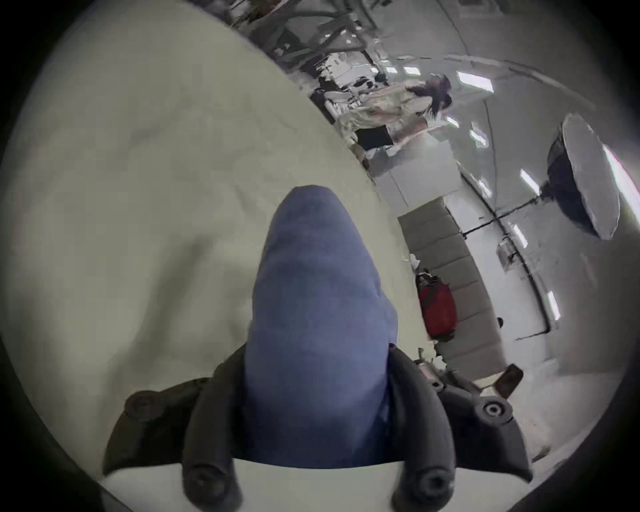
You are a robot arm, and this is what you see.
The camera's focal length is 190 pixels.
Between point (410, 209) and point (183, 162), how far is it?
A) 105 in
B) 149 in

B) 149 in

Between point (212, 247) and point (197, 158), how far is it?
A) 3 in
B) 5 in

A) 3 in

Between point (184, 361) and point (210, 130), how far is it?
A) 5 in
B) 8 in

B) 8 in

